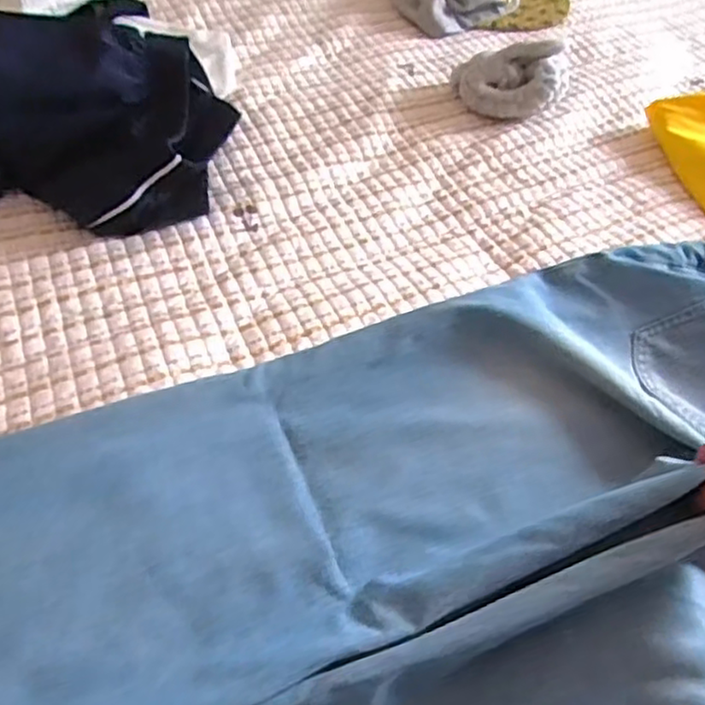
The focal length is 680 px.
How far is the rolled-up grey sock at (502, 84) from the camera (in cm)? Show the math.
Edge pixels: (456, 94), (569, 62)
True size ≈ 12.9 cm
Size in the image = sqrt((569 - 456)^2 + (94 - 62)^2) = 117 px
Depth = focal length * true size / size in the image = 680 * 12.9 / 117 = 75.0 cm
